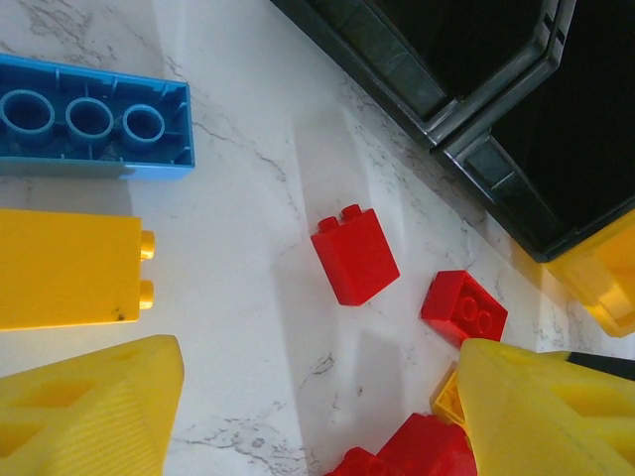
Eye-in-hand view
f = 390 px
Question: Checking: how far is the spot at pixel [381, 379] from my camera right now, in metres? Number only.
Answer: 0.205

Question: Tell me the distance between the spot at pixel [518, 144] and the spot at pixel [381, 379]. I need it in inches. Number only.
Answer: 8.2

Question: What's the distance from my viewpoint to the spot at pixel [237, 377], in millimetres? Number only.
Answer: 163

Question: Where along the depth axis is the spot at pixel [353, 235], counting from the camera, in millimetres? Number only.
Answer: 185

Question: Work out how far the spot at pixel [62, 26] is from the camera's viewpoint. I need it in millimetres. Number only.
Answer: 139

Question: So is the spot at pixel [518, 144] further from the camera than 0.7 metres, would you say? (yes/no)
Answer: No.

